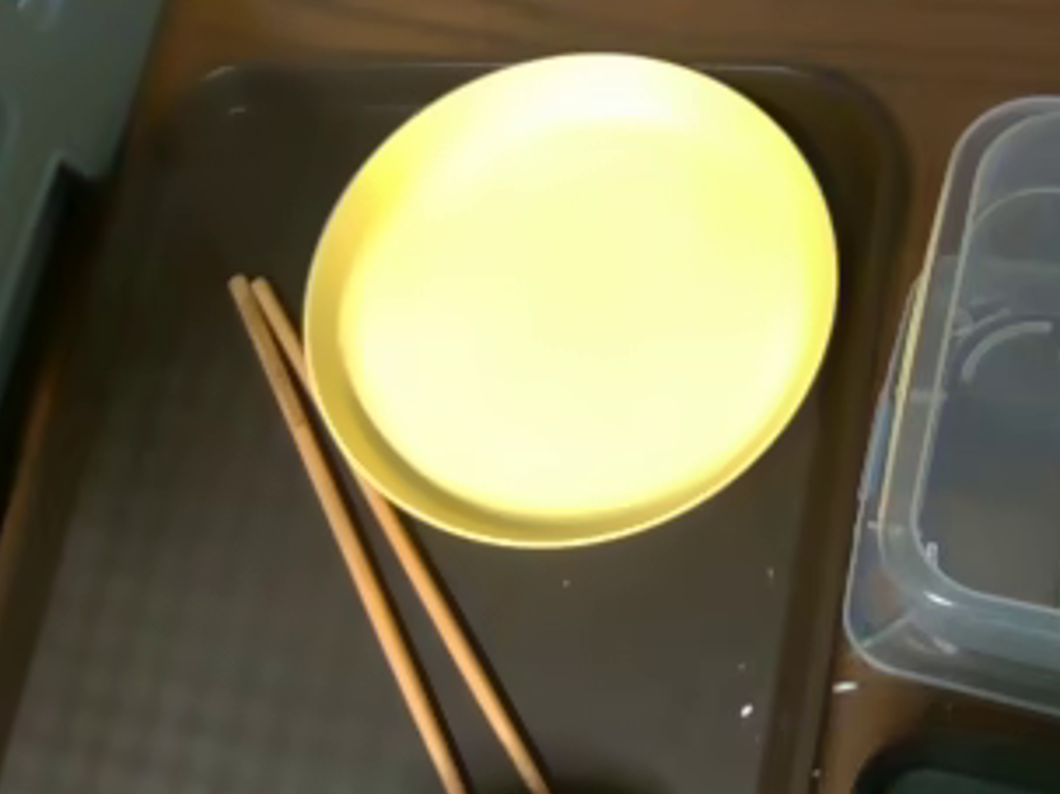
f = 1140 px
Operator: Given a maximum jaw aperture of 8.5 cm, is the yellow plate near x=571, y=292 narrow enough to be grasped between the jaws?
Robot: No.
Operator: To be centred horizontally in the shot, must the brown tray near x=204, y=778 move to the right or to the left?
Robot: Right.
Operator: How do I get the brown tray near x=204, y=778 to the location of the yellow plate near x=571, y=292? Answer in camera directions: left/right, up/down, forward/back.
Robot: Right 13.2 cm, up 17.5 cm, forward 0.4 cm.
